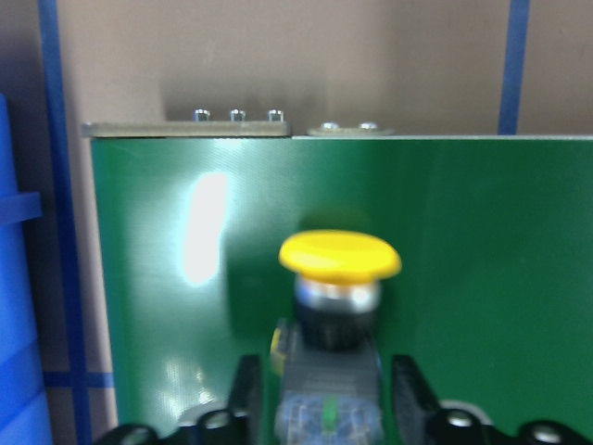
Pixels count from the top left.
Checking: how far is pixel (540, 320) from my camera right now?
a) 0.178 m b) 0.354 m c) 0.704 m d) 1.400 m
a
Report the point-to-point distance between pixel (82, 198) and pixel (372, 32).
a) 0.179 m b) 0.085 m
a
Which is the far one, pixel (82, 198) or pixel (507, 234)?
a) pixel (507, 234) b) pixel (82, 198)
b
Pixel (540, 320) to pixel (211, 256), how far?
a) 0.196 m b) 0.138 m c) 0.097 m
b
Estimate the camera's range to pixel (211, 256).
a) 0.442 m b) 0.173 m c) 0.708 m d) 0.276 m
b
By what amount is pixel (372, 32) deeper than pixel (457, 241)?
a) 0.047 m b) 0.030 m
a
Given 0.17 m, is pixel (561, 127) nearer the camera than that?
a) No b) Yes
a
